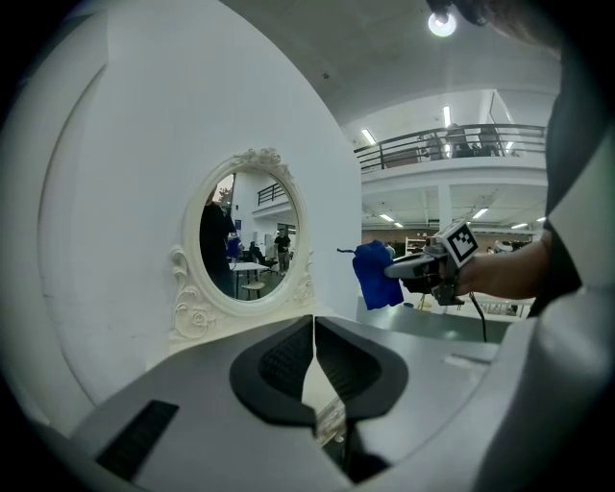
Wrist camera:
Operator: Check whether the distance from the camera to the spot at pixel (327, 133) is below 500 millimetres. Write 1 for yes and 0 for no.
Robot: 0
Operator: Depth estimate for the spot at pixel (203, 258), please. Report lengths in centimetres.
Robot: Roughly 43.1 centimetres.
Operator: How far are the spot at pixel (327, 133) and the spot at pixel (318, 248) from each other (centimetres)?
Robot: roughly 86.1 centimetres
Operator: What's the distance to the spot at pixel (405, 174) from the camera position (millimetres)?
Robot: About 2448 millimetres from the camera.
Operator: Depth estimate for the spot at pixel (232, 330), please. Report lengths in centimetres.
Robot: Looks like 49.5 centimetres.
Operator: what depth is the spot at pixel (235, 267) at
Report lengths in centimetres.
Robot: Depth: 54.4 centimetres.
